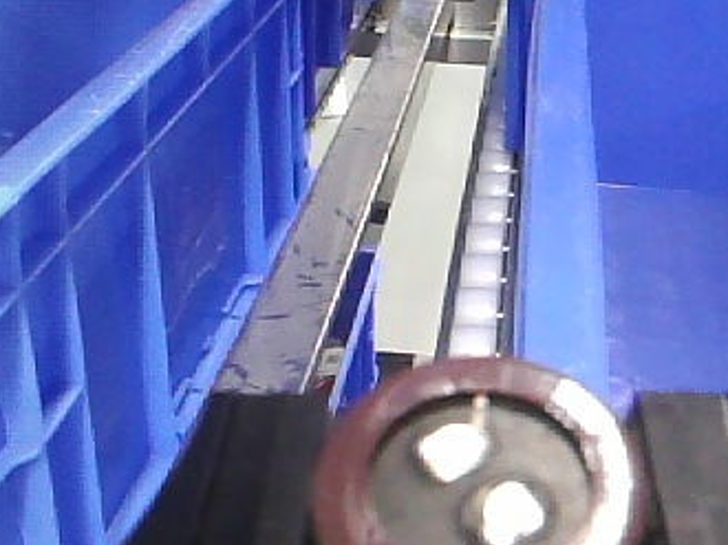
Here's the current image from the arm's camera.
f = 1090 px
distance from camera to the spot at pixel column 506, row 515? about 9 cm
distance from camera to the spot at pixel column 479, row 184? about 60 cm
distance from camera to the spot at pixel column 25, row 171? about 28 cm
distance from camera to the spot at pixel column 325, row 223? about 54 cm
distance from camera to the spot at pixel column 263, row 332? about 45 cm
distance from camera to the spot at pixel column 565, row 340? about 21 cm
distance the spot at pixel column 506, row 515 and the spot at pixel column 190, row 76 about 34 cm
